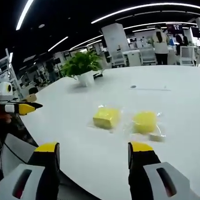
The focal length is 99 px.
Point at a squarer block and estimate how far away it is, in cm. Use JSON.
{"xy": [106, 117], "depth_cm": 36.5}
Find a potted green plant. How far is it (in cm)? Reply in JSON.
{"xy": [82, 66], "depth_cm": 79.2}
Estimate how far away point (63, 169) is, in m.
0.252
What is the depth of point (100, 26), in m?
4.461
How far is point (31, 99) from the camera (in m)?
1.034
